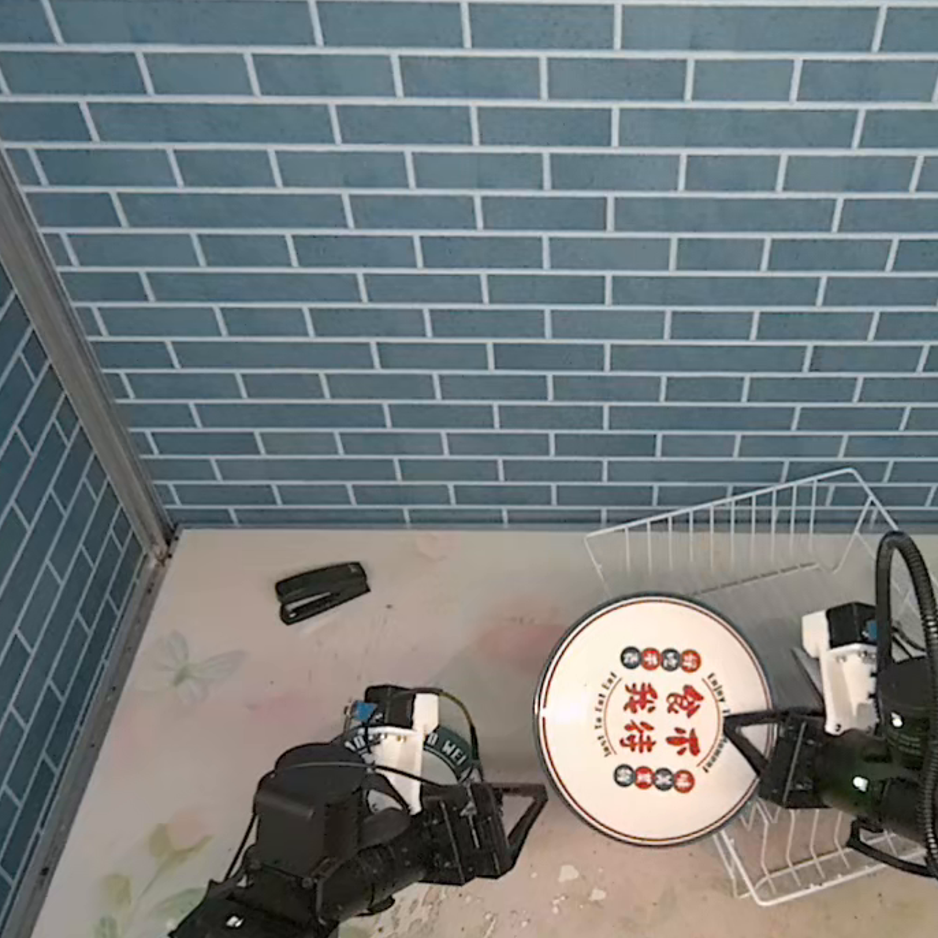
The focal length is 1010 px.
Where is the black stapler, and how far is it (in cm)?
(331, 585), 114.7 cm
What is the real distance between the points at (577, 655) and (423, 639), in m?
0.361
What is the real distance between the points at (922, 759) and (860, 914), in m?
0.381
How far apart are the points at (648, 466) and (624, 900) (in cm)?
52.1
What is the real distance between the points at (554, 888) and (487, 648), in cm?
29.5
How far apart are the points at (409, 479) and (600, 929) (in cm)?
58.9
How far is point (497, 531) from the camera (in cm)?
126.9
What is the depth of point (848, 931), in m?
0.916
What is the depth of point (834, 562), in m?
1.194
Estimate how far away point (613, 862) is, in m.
0.959
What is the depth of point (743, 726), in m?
0.769
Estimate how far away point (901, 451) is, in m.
1.185
